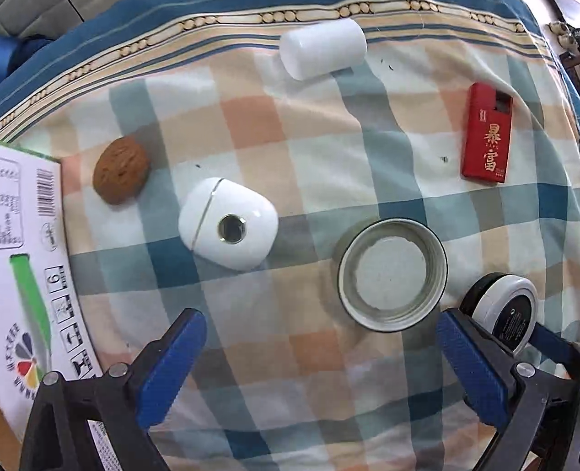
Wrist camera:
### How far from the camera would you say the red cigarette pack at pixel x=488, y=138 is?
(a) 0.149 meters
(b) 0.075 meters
a

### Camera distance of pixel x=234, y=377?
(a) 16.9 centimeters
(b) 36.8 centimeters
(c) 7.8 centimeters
a

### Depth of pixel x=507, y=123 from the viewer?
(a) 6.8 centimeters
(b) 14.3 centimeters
b

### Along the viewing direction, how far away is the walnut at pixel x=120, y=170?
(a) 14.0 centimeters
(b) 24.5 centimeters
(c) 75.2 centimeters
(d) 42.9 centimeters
a

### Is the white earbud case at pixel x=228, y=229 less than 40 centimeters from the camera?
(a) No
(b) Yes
b

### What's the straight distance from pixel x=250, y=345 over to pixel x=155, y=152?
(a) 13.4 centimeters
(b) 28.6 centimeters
a

